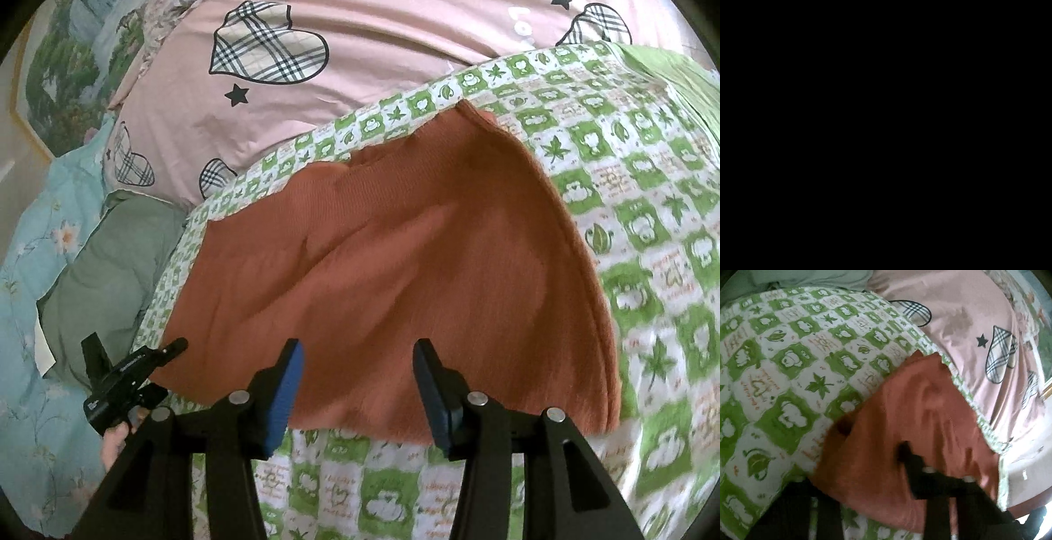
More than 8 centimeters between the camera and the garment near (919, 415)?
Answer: Yes
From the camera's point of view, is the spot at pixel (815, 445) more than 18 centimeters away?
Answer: No
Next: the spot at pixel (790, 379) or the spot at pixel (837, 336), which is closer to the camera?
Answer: The closer one is the spot at pixel (790, 379).
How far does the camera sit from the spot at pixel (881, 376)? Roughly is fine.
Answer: Roughly 18 centimeters from the viewpoint.
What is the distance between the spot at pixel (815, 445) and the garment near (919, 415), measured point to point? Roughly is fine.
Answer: Around 12 centimeters, point to point.
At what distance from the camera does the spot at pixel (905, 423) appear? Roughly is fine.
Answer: It's 14 centimeters away.
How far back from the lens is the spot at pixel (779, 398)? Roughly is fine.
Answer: Its depth is about 9 centimeters.
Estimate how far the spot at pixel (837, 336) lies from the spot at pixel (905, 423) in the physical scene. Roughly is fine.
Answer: Around 15 centimeters, point to point.
